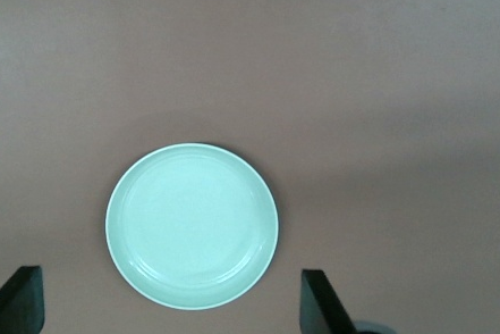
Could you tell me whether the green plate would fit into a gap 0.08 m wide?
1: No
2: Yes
1: No

